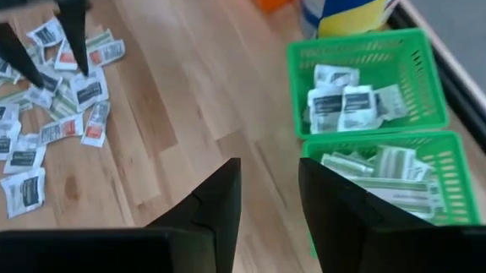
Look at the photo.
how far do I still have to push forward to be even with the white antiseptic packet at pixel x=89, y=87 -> 281 mm in the pointing direction.
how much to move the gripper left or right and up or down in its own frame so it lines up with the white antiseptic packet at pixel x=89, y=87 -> The gripper should go 237 mm left and 37 mm down.
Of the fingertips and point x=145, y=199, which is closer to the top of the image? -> The fingertips are nearer the top of the image than point x=145, y=199.
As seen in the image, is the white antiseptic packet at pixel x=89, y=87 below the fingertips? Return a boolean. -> False.
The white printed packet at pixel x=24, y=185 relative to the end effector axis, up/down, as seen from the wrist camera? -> Looks like 150 mm down.
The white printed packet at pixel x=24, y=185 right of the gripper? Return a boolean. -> False
